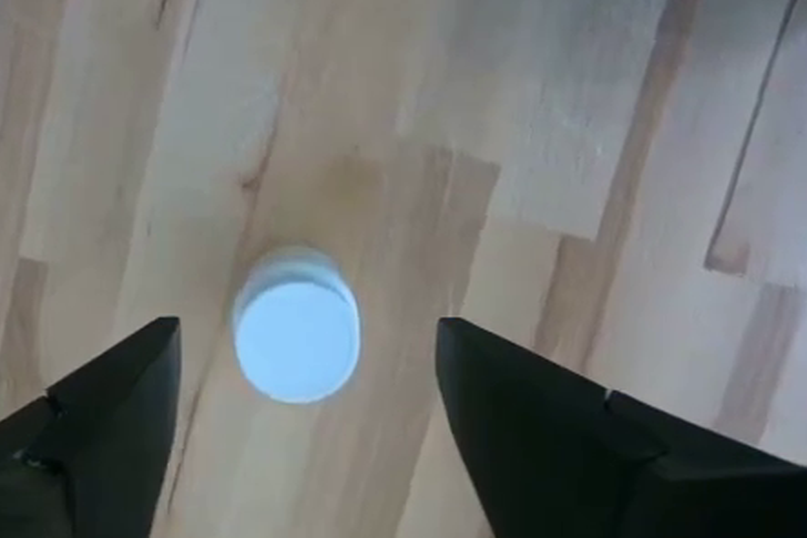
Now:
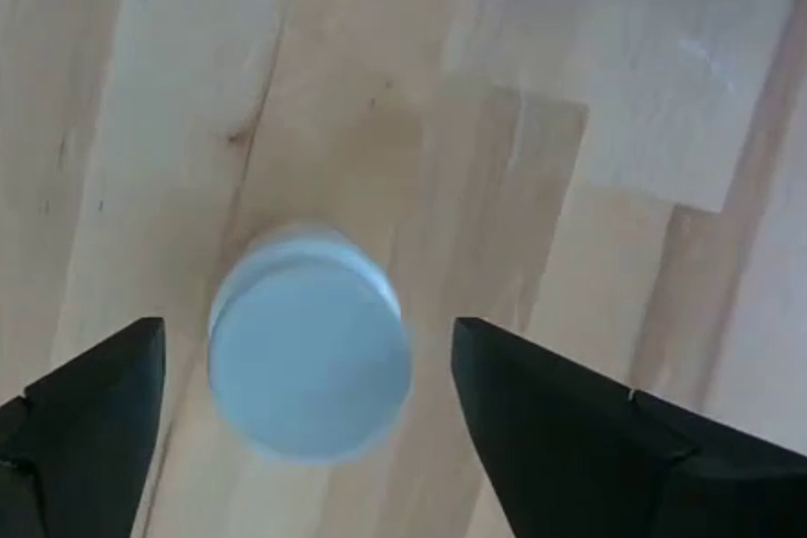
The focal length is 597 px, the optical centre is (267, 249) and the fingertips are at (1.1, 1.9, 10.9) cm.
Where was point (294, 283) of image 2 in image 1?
[288, 293]
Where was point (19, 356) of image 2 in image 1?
[85, 341]
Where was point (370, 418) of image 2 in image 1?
[338, 373]
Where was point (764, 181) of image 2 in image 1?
[625, 219]
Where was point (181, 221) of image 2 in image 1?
[207, 243]
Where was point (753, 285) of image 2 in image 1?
[619, 293]
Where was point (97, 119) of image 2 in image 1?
[146, 168]
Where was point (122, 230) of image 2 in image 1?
[165, 249]
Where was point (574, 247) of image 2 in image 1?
[491, 264]
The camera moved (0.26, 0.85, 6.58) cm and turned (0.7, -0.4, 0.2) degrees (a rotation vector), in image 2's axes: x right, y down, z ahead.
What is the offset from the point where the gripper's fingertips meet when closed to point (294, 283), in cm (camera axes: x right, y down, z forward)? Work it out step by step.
Same point in image 1: (288, 293)
Lens distortion: small
With the camera's turn undone = (288, 293) rotated by (-0.7, 0.4, -0.2) degrees = (292, 300)
Parallax in y = 300 − 283 = 17 px
Pixels from centre = 300 − 249 = 51 px
Depth = (focal length × move down − pixels from centre × move ahead) ÷ parallax = (597 × 0.85 − 51 × 6.58) ÷ 17 = (507.45 − 335.58) ÷ 17 = 171.87 ÷ 17 = 10.1 cm
Right of the camera = (x − centre x) × depth ÷ focal length = (294 − 267) × 10.1 ÷ 597 = 0.5 cm
Down from the camera = (y − centre y) × depth ÷ focal length = (283 − 249) × 10.1 ÷ 597 = 0.6 cm
From the fingertips = (right, down, depth) − fingertips = (0.5, 0.6, 10.1) − (1.1, 1.9, 10.9) = (-0.6, -1.3, -0.8) cm
Between the fingers? maybe
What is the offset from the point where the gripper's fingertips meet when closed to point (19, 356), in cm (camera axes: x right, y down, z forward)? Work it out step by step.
Same point in image 1: (85, 341)
Lens distortion: small
With the camera's turn undone = (85, 341) rotated by (-0.7, 0.4, -0.2) degrees = (90, 349)
Parallax in x = 90 − 19 = 71 px
Pixels from centre = 90 − 267 = -177 px
Depth = (focal length × move right − pixels from centre × move ahead) ÷ parallax = (597 × 0.26 − (-177) × 6.58) ÷ 71 = (155.22 − (-1164.66)) ÷ 71 = 1319.88 ÷ 71 = 18.6 cm
Right of the camera = (x − centre x) × depth ÷ focal length = (19 − 267) × 18.6 ÷ 597 = -7.7 cm
Down from the camera = (y − centre y) × depth ÷ focal length = (356 − 249) × 18.6 ÷ 597 = 3.3 cm
From the fingertips = (right, down, depth) − fingertips = (-7.7, 3.3, 18.6) − (1.1, 1.9, 10.9) = (-8.8, 1.4, 7.7) cm
Between the fingers? no
